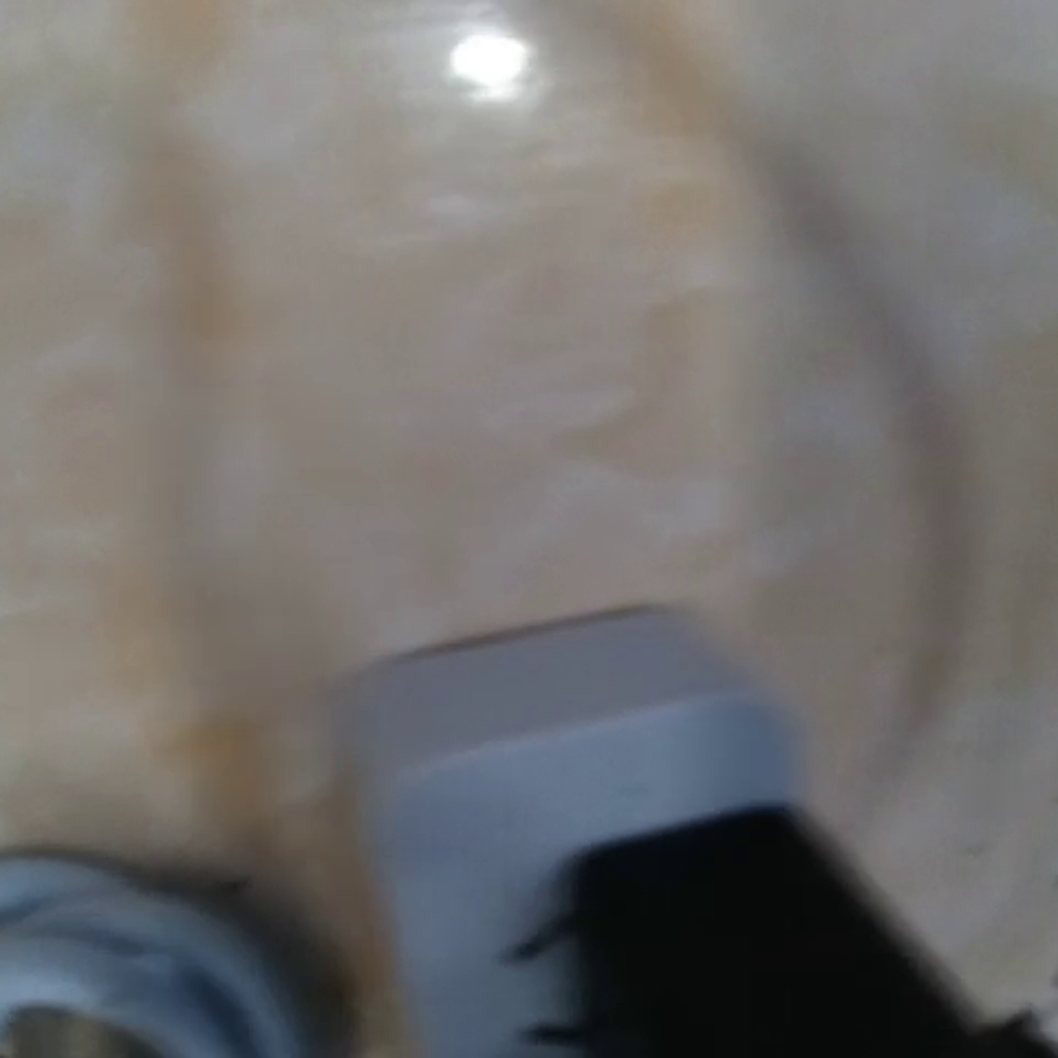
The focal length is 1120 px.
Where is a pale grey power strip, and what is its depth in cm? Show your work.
Position in the image: (519, 750)
Edge pixels: (380, 876), (794, 778)
Size in pixels = √((794 - 380)² + (876 - 778)²) = 425 px
True size ≈ 4.2 cm
Distance = focal length · true size / size in pixels = 1120 · 4.2 / 425 = 11.1 cm
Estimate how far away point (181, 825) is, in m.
0.127
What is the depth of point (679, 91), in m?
0.111
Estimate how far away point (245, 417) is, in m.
0.114
